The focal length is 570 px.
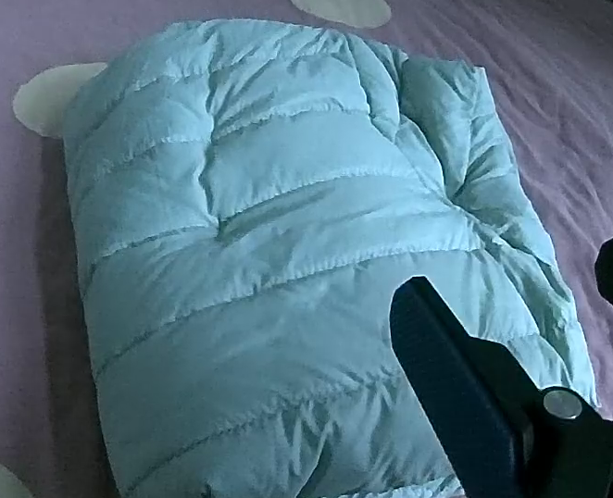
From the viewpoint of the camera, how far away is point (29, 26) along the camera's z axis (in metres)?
0.405

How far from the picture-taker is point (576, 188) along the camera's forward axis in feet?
1.274

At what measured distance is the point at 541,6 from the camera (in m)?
0.595

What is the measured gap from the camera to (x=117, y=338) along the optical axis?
0.223m

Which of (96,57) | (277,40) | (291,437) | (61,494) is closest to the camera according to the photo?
(291,437)

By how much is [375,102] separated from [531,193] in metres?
0.133

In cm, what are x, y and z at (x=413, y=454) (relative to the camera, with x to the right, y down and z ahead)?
(4.0, 7.2, 19.1)

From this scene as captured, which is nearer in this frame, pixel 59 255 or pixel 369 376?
pixel 369 376

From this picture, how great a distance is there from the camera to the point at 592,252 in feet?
1.145

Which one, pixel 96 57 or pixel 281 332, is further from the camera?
pixel 96 57

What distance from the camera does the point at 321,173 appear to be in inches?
10.89

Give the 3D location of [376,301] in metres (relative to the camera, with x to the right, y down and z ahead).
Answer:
(0.028, 0.021, 0.226)

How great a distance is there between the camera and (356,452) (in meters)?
0.185

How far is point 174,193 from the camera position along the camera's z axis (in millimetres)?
261

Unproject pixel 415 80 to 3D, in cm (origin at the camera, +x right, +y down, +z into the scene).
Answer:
(7.5, -10.8, 36.2)

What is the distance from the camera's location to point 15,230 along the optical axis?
287 millimetres

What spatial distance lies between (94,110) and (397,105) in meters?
0.186

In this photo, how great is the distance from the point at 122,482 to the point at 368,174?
0.180 m

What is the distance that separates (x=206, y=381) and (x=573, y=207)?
0.294 meters

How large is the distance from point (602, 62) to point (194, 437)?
1.826 feet

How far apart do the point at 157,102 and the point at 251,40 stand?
0.077m

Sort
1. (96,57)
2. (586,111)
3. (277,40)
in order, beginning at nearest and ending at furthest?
1. (277,40)
2. (96,57)
3. (586,111)

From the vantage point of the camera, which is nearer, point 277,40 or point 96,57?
point 277,40
